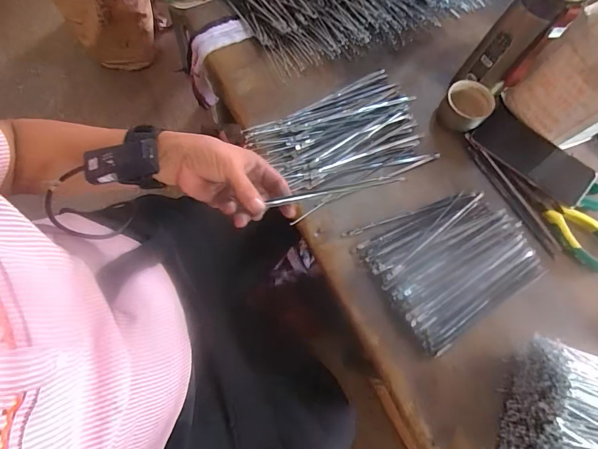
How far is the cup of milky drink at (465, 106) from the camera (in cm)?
53.1
